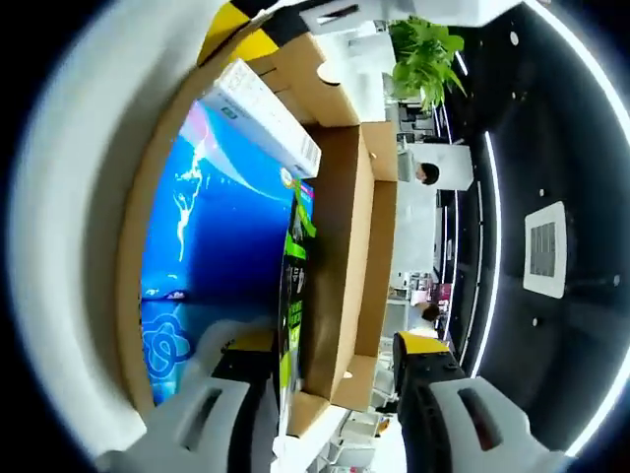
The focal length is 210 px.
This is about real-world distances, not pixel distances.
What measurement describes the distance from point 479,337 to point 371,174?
14.335 feet

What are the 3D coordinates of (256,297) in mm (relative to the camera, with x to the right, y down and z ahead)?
(-47, 36, 124)

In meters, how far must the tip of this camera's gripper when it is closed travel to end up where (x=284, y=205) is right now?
0.09

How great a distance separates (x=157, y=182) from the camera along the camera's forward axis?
0.204 ft

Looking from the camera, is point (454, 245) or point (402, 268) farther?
point (454, 245)

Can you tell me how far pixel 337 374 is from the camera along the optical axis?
0.577ft

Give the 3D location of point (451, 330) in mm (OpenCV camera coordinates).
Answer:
(2972, 2210, 4121)

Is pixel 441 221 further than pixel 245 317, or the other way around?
pixel 441 221

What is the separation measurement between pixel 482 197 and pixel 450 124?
2349mm

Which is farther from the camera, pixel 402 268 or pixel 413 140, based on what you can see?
pixel 413 140

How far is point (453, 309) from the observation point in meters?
4.17

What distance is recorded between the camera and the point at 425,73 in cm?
39.1

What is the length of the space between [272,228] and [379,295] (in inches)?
9.36

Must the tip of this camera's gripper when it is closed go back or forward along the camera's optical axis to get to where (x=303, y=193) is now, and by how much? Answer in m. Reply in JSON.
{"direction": "forward", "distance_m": 0.040}

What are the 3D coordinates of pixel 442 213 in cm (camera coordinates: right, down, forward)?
(279.3, -67.3, 460.6)

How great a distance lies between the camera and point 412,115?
15.861ft

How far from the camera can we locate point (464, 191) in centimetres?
420.1

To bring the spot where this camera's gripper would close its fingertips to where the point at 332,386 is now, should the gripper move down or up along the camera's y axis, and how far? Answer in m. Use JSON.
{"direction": "down", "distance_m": 0.081}

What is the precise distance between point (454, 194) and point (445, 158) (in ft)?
3.22

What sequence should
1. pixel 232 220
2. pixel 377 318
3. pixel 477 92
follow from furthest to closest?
pixel 477 92, pixel 377 318, pixel 232 220

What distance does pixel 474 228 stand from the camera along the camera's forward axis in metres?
3.85

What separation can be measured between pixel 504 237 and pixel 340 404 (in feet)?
12.68

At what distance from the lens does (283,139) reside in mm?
127

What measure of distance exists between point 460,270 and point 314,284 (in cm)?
513.7

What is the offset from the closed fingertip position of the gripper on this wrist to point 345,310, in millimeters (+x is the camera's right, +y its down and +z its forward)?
(2, 9, 54)

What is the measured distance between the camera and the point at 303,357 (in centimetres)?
17.1

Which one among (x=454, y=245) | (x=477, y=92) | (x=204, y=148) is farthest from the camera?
(x=454, y=245)
